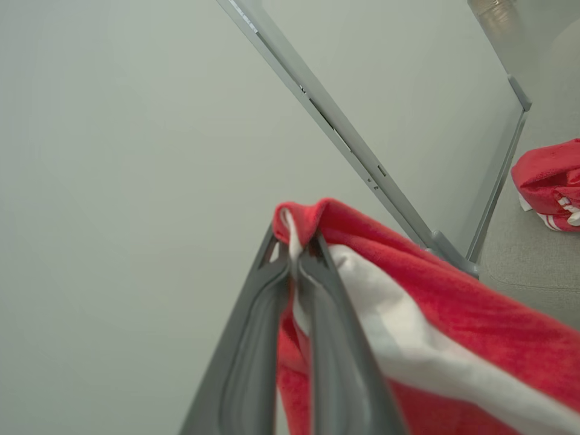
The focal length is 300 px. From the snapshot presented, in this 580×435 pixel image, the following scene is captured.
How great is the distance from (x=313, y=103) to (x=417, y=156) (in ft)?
1.201

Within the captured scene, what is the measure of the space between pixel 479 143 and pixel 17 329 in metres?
1.294

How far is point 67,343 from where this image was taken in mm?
387

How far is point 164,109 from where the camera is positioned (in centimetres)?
48.3

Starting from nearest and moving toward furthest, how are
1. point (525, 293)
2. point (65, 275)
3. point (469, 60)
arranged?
point (65, 275), point (525, 293), point (469, 60)

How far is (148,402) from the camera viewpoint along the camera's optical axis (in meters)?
0.437

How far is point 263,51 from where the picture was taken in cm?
61.4

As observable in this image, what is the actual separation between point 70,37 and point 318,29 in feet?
1.744

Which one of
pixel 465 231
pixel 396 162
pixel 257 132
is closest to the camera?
pixel 257 132

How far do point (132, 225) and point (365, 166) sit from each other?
1.809ft

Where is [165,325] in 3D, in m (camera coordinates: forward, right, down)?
(0.460, -0.195, 0.171)

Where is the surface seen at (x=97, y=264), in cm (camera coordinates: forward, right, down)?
(41.5, -27.8, 6.9)

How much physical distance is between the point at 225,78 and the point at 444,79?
0.794 m

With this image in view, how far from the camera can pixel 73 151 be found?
0.408 meters

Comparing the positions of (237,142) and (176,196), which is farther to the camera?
(237,142)

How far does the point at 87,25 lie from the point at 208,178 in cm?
30.4

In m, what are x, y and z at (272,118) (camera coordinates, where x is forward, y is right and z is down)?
(0.608, -0.035, -0.210)

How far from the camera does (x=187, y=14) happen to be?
523 millimetres

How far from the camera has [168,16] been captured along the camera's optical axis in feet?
1.649

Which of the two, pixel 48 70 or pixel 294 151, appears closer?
pixel 48 70

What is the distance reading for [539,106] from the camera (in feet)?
2.333

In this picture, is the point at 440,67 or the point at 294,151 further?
the point at 440,67

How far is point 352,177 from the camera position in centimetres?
71.0
